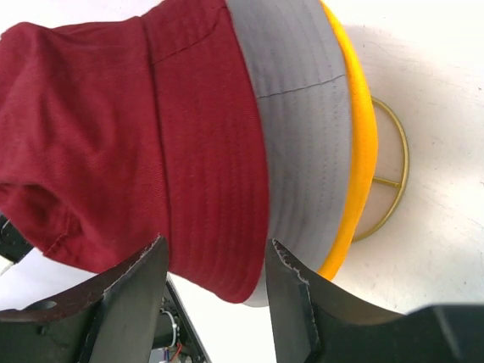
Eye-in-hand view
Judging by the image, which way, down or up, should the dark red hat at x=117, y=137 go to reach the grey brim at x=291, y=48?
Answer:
Up
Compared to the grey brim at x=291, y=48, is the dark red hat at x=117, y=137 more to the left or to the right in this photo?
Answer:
Left
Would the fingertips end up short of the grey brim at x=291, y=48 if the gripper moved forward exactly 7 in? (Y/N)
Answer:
N
